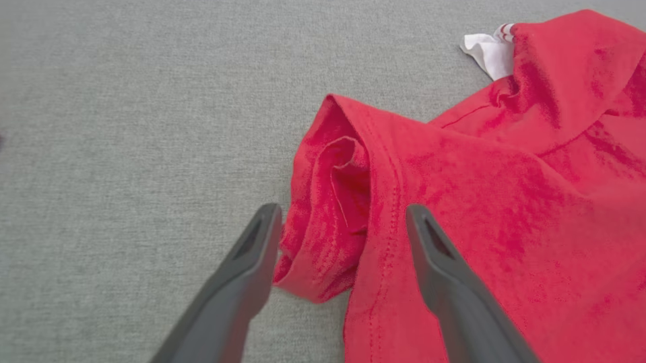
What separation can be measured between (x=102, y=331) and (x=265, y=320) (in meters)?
0.072

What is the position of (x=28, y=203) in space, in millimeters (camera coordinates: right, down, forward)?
(-151, 12, 177)

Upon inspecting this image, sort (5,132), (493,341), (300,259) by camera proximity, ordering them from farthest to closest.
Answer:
(5,132) → (300,259) → (493,341)

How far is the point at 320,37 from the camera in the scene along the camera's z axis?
0.250 meters

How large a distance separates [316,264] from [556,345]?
0.408ft

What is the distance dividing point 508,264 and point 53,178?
0.244 metres

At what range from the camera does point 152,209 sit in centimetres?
17.7

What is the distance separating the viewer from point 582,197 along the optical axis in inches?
6.53

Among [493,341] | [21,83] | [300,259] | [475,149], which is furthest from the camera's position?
[21,83]

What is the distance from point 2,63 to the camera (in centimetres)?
23.0

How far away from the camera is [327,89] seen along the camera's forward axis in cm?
22.1

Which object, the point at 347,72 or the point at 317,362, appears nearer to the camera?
the point at 317,362

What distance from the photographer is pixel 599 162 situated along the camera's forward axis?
190 millimetres

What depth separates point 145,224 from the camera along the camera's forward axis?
0.173 metres

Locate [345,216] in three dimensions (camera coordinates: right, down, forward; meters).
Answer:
(0.011, 0.017, 0.154)

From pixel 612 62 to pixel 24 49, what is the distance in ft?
1.335

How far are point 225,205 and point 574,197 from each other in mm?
188

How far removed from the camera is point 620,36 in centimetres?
21.4

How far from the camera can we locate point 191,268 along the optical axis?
0.163 metres

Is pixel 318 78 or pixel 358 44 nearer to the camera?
pixel 318 78

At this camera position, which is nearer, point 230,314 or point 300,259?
point 230,314

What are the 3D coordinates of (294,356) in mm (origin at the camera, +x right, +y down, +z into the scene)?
(-13, 79, 147)

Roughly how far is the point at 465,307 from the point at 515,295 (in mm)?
112
